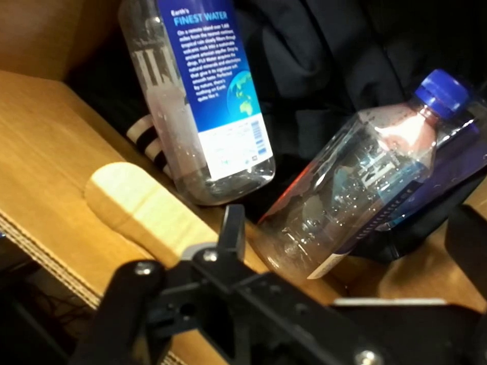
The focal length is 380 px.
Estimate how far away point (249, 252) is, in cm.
31.8
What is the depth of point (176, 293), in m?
0.109
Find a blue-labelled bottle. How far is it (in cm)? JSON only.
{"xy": [184, 44], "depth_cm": 22.7}
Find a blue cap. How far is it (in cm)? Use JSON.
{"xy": [441, 92], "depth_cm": 24.7}
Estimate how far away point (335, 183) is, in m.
0.280
